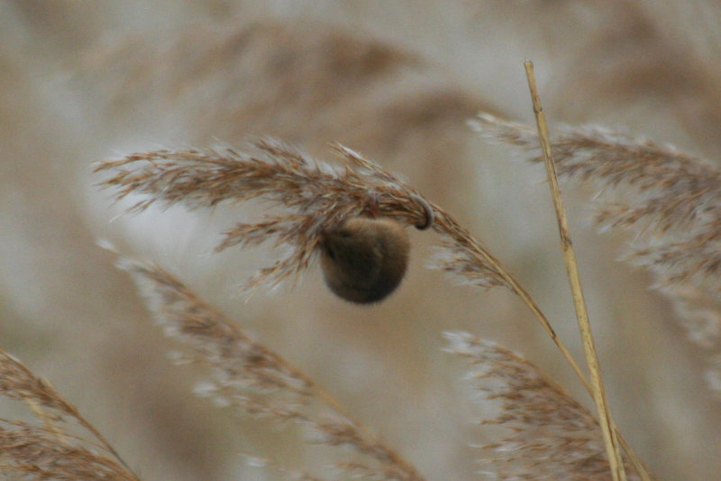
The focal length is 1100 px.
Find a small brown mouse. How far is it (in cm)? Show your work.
Location: (365, 258)
Edge pixels: (328, 285), (405, 230)
Span in the image = sqrt((405 - 328)^2 + (285 - 230)^2) = 95 px
Actual span ≈ 4.3 cm
Depth = focal length * actual span / span in the image = 1100 * 4.3 / 95 = 49.8 cm
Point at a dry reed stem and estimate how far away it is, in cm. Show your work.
Location: (259, 375)
Edge pixels: (118, 264), (421, 478)
Span in the image = sqrt((421 - 118)^2 + (478 - 264)^2) = 371 px
Actual span ≈ 21.3 cm
Depth = focal length * actual span / span in the image = 1100 * 21.3 / 371 = 63.2 cm
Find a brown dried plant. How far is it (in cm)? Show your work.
Location: (302, 234)
Edge pixels: (104, 161), (640, 464)
Span in the image = sqrt((640 - 104)^2 + (464 - 161)^2) = 616 px
Actual span ≈ 29.4 cm
Depth = focal length * actual span / span in the image = 1100 * 29.4 / 616 = 52.5 cm
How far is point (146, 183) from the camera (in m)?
0.514
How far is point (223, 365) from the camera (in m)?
0.624
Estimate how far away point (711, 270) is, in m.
0.584
